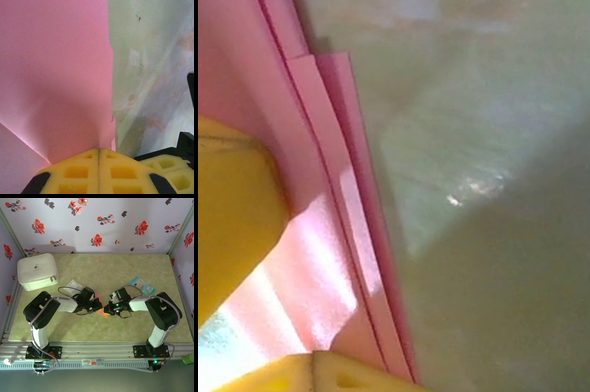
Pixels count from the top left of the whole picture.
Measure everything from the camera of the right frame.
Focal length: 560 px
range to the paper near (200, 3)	0.078 metres
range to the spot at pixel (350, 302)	0.083 metres
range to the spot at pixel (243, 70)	0.077 metres
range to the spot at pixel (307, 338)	0.095 metres
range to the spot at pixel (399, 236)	0.072 metres
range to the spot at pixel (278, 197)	0.081 metres
